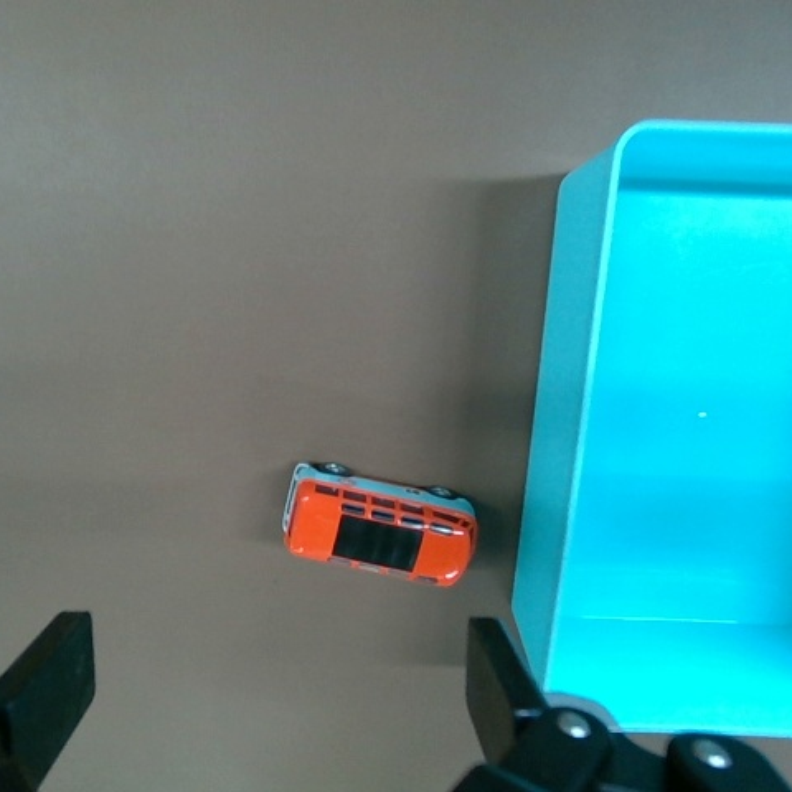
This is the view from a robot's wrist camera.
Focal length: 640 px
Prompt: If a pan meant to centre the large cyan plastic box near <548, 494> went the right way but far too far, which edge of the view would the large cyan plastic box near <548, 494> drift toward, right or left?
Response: left

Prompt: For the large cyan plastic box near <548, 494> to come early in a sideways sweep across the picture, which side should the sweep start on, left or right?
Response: right

